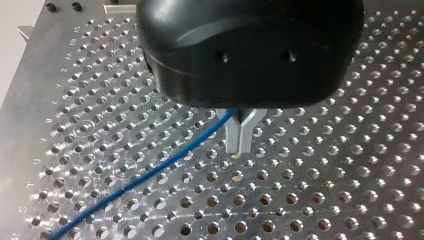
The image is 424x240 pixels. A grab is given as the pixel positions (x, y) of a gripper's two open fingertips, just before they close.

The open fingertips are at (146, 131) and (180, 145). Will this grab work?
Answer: No

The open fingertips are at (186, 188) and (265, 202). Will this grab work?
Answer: No

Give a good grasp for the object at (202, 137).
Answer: [[177, 133], [247, 144]]

